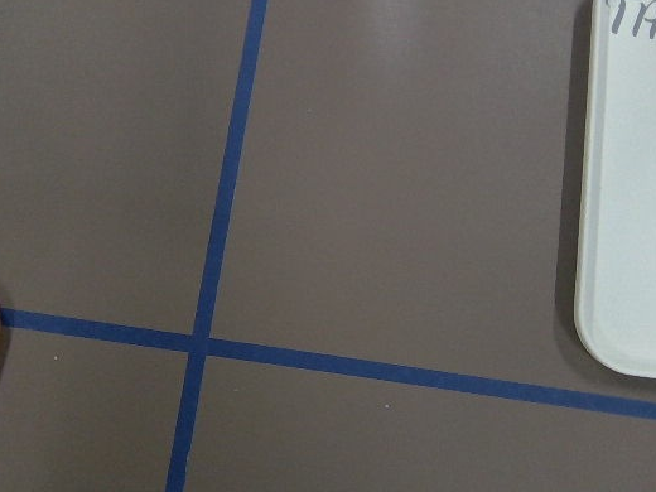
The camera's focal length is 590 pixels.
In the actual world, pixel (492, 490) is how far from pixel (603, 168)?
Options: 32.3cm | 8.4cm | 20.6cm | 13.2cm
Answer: 20.6cm
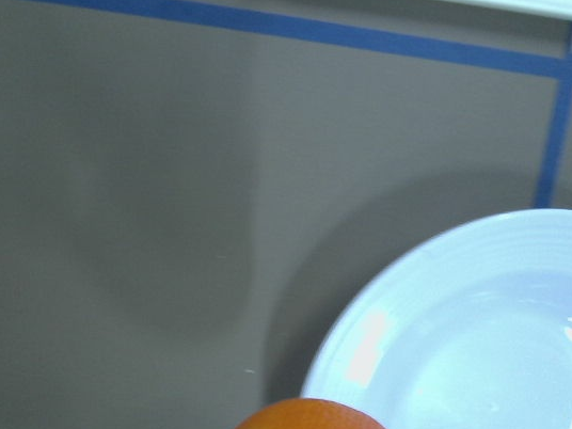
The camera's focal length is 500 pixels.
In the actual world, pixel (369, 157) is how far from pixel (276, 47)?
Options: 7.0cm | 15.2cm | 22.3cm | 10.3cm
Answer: 7.0cm
